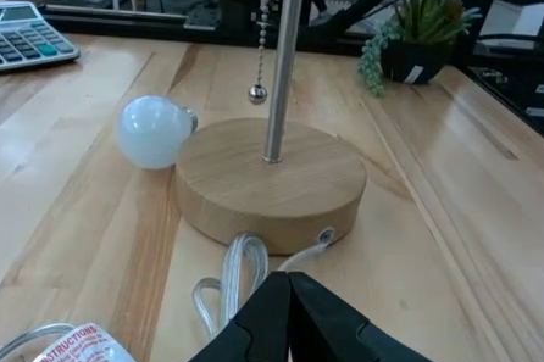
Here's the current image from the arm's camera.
1. What's the grasp width for the lightbulb? Roughly is fine.
2 in
2. Which of the lightbulb and the printed tag at 84,350 is at the front, depth-wise?
The printed tag
3. what is distance of the disc to the camera
Roughly is fine.
10 in
